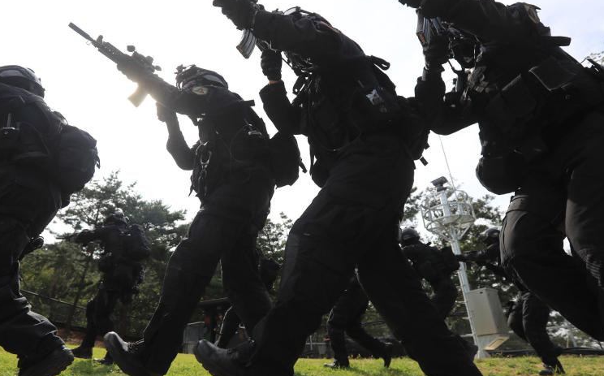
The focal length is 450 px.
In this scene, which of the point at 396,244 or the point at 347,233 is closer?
the point at 347,233

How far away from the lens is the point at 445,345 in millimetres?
2228

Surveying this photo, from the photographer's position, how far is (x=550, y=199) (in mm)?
2157

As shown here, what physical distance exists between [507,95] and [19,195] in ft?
10.1

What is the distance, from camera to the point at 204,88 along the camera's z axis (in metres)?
3.59

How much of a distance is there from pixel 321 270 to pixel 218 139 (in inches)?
72.5

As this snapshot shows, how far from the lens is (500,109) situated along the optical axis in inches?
88.8

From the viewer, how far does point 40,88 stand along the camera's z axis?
144 inches

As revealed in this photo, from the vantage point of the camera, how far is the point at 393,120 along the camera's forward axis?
7.35 ft

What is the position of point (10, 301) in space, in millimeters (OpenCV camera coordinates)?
(-1834, 716, 2735)

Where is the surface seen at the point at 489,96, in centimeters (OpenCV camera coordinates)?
(99, -49, 241)

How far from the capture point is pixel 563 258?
2104mm

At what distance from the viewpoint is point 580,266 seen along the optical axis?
2.11 meters

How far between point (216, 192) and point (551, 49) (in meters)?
2.18

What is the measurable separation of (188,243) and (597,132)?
2333mm

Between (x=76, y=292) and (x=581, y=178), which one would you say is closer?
(x=581, y=178)

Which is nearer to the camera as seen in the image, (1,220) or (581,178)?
(581,178)

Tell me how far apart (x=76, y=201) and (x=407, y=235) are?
25989mm

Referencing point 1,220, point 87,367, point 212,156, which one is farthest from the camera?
point 87,367

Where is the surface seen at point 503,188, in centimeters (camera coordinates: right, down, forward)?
(104, 0, 236)

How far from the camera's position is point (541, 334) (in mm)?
7121

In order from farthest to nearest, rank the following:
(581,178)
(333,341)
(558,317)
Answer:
(558,317) > (333,341) > (581,178)

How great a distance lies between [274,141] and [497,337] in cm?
1495
